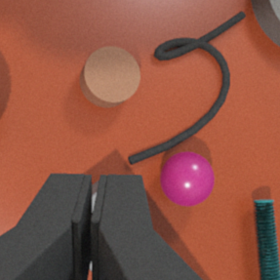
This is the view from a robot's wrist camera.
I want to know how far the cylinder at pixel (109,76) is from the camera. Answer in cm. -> Roughly 28.6cm
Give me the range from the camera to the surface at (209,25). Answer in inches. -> Roughly 13.4in
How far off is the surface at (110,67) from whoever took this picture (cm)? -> Roughly 28.7cm
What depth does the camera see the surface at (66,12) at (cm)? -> Roughly 30.5cm
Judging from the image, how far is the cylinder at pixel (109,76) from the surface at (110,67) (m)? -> Roughly 0.007m
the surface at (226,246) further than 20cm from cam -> Yes
